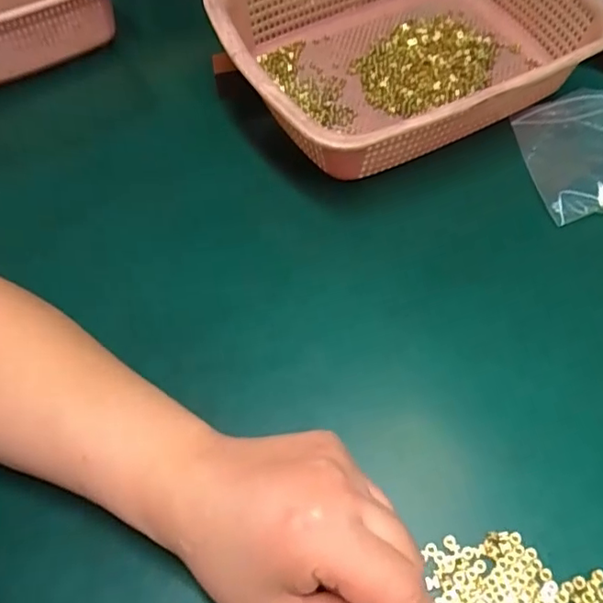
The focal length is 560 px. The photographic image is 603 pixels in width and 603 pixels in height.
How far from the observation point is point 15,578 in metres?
0.28

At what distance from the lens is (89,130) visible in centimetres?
66.6

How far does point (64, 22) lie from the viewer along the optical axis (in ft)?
1.86

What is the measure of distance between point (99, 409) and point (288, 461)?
0.313 feet

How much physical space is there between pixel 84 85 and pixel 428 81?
37.4 cm

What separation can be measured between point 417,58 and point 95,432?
1.362 ft

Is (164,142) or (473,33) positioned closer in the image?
(473,33)

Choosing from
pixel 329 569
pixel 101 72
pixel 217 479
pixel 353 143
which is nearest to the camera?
pixel 329 569

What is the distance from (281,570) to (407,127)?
284mm

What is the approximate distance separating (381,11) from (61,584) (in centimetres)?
52.8

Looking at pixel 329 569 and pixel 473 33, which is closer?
pixel 329 569

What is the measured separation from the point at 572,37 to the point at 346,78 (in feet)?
0.66

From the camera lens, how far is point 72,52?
601 millimetres

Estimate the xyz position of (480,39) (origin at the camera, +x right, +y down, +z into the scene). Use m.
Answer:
(0.168, -0.246, 0.504)

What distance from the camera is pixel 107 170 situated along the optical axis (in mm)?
714

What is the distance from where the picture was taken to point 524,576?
0.25 metres

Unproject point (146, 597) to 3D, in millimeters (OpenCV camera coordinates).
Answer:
(-69, 133, 268)

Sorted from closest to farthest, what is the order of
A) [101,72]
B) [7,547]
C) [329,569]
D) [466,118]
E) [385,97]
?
[329,569]
[7,547]
[466,118]
[385,97]
[101,72]

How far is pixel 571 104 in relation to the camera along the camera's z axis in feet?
1.47

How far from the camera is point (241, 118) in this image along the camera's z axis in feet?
1.79

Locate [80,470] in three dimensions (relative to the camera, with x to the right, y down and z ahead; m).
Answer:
(-0.098, 0.075, 0.263)

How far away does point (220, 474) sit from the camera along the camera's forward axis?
24.2cm

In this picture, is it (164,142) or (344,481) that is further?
(164,142)
